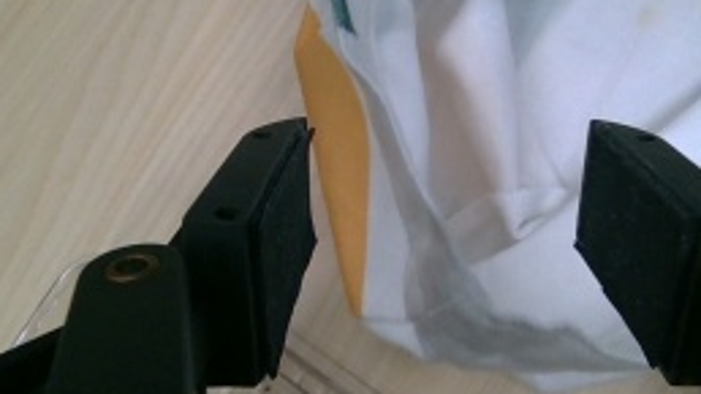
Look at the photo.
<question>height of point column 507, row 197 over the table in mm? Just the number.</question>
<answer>39</answer>
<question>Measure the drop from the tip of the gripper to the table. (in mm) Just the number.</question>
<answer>127</answer>
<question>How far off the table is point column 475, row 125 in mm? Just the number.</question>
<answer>34</answer>
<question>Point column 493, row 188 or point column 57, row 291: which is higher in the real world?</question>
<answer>point column 493, row 188</answer>
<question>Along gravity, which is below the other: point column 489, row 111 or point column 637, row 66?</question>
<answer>point column 637, row 66</answer>
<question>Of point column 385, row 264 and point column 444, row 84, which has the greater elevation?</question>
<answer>point column 385, row 264</answer>
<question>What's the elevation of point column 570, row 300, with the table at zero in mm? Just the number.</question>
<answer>37</answer>
